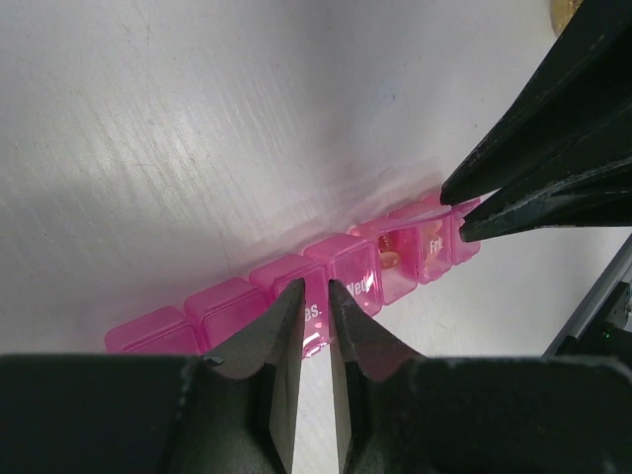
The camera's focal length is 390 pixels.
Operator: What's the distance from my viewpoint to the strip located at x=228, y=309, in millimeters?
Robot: 132
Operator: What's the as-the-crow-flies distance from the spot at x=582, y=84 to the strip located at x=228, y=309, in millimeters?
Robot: 126
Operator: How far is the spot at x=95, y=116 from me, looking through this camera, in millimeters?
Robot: 119
